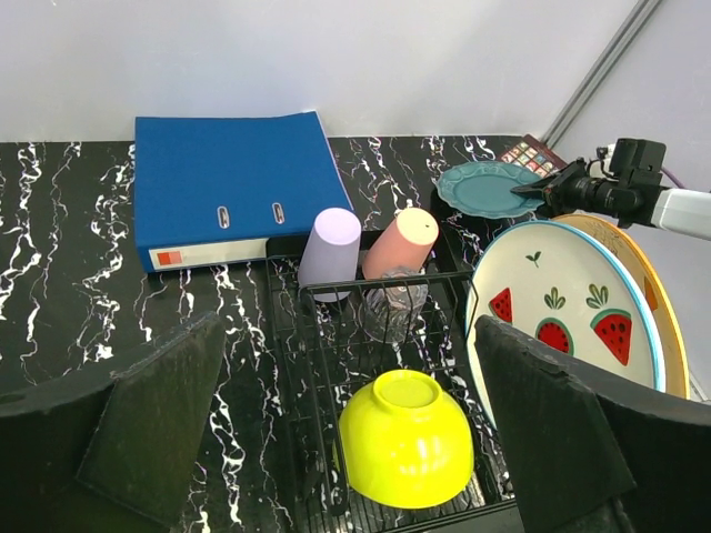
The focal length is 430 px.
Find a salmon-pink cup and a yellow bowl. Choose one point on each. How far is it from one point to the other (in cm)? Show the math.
Salmon-pink cup: at (403, 247), depth ≈ 57.9 cm
Yellow bowl: at (406, 435), depth ≈ 29.8 cm
Offset across the image ≈ 14.8 cm
Depth offset = 57.9 − 29.8 = 28.1 cm
Distance = √(offset across the image² + depth offset²) = √(14.8² + 28.1²) = 31.8 cm
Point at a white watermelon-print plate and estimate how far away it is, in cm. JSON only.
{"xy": [547, 278], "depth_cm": 34.5}
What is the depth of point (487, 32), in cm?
76.2
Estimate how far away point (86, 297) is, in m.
0.596
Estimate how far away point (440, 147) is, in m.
0.930
